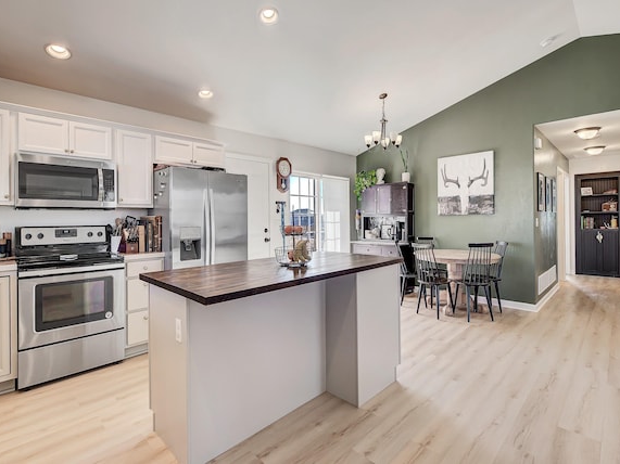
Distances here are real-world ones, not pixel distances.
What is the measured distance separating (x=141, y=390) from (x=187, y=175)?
6.61 ft

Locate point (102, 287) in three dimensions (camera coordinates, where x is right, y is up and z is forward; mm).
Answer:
(-1829, -495, 3044)

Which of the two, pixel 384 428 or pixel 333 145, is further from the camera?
pixel 333 145

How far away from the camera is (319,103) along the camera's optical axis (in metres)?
4.38

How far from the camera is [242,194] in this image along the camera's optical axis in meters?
3.99

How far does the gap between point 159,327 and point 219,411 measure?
0.58 m

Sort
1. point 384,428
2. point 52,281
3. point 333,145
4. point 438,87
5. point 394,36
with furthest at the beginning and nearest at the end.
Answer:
point 333,145 > point 438,87 > point 394,36 > point 52,281 > point 384,428

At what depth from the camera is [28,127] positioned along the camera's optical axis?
2.91 metres

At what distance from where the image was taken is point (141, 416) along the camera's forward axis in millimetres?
2269

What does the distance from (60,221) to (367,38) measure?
346 centimetres

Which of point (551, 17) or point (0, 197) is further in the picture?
point (551, 17)

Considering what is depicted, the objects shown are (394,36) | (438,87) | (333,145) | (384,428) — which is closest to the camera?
(384,428)

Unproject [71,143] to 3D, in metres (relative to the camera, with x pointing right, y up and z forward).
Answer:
(-2.15, 0.80, 3.11)

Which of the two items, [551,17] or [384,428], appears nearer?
[384,428]

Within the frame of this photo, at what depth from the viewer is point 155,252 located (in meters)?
3.52

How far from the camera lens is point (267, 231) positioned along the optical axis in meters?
5.04

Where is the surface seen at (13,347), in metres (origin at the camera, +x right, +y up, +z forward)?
(-2.25, -0.88, 2.64)

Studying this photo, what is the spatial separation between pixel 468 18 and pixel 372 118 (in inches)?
78.8

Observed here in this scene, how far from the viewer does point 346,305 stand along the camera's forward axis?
2.35 m

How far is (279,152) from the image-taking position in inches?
207

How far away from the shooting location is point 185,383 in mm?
1732

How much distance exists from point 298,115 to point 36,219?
10.2 ft

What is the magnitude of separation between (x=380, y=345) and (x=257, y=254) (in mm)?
2776
